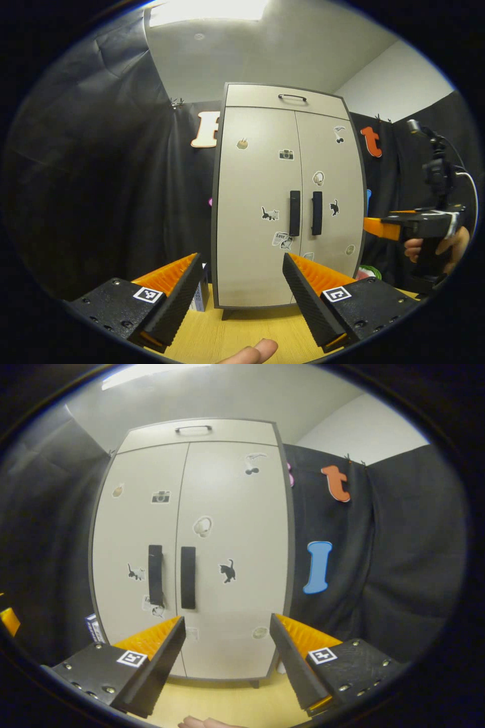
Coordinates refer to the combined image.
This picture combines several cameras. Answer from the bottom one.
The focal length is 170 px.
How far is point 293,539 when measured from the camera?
1.238ft

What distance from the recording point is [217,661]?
354mm

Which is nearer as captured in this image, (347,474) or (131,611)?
(131,611)

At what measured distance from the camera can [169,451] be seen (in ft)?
1.164

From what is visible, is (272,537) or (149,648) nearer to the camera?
(149,648)

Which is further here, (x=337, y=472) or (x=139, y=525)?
(x=337, y=472)

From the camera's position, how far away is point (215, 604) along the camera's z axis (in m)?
0.354

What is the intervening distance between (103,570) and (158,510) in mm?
240

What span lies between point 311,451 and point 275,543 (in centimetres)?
91.4

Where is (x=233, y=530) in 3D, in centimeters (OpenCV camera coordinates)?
(-2.0, -3.8, 36.5)

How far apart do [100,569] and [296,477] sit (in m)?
0.985

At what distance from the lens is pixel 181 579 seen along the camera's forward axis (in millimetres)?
311

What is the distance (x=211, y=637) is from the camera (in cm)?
35.2

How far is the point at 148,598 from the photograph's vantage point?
329 millimetres

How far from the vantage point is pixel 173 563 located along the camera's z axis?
0.345 m

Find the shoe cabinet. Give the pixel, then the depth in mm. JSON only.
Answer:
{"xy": [189, 551], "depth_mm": 316}

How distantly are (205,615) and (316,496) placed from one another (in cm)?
83.3

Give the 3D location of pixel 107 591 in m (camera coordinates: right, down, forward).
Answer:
(-0.359, 0.139, 0.307)
